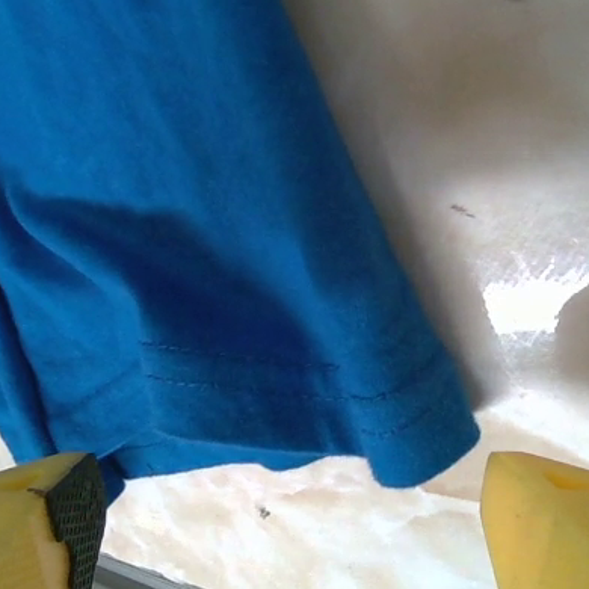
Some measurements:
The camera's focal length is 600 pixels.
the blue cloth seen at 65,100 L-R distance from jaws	0.053 meters to the left
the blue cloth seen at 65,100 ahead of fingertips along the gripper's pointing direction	0.075 meters
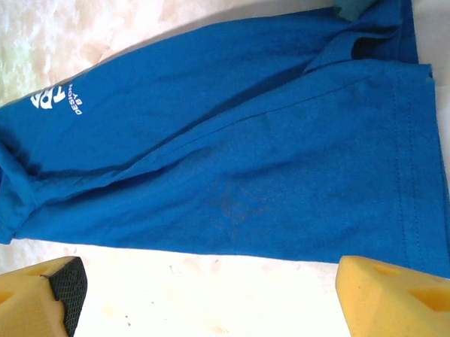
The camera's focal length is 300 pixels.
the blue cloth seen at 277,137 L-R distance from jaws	0.044 meters to the right
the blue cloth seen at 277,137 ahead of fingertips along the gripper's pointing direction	0.110 meters
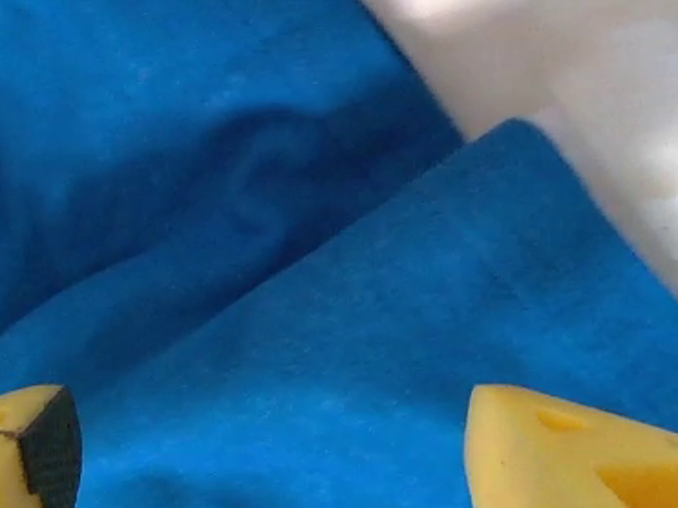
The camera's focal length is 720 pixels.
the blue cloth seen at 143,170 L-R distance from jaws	0.026 meters to the left
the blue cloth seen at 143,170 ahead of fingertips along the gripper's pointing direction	0.062 meters
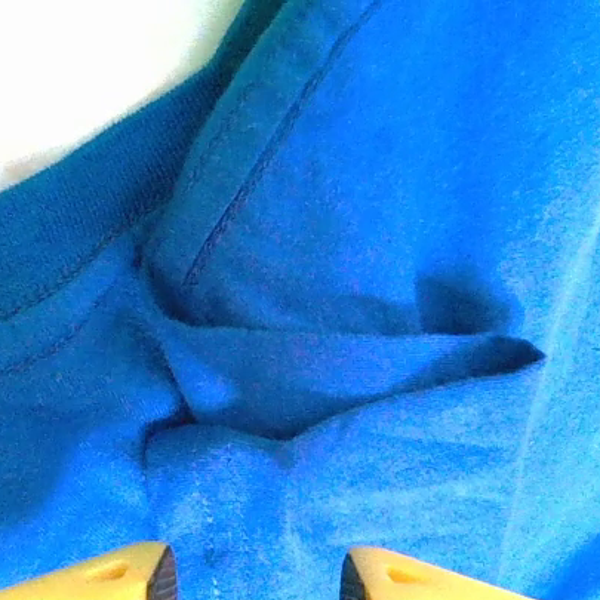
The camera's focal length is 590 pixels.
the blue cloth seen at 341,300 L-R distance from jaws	0.016 meters to the right
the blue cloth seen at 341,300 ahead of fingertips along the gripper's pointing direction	0.038 meters
